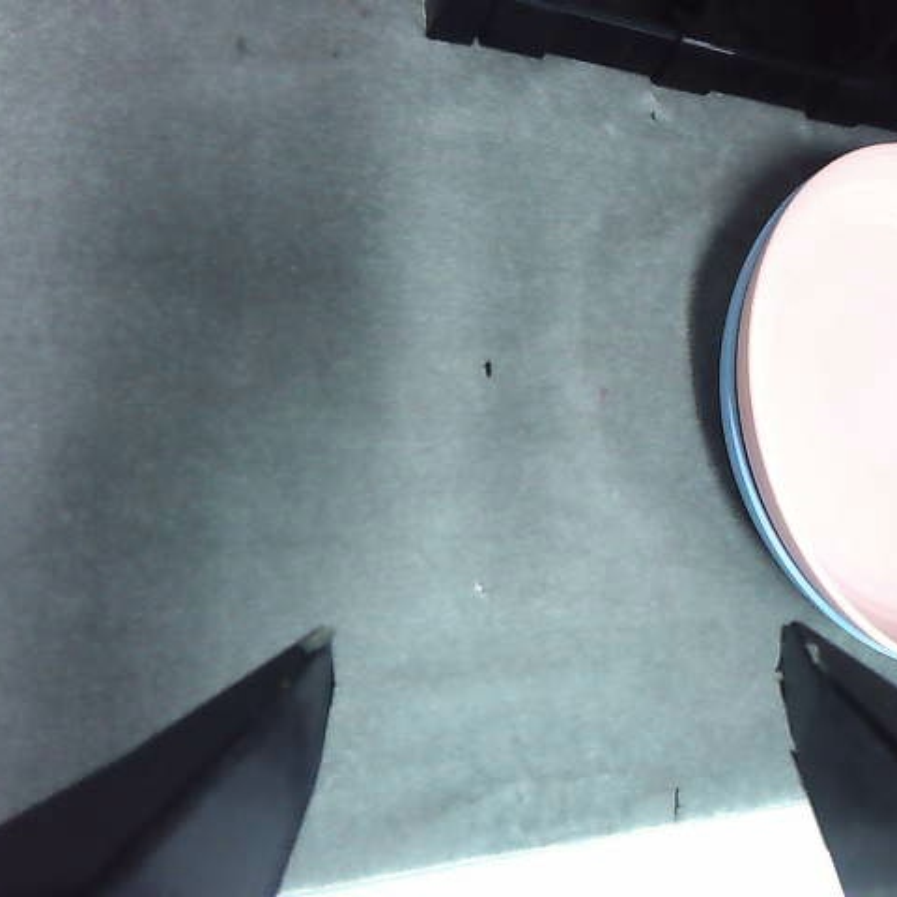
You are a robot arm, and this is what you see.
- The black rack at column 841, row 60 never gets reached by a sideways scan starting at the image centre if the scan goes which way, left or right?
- left
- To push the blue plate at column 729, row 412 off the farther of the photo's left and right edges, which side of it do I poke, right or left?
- right
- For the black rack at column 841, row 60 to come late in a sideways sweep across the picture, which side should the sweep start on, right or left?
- left
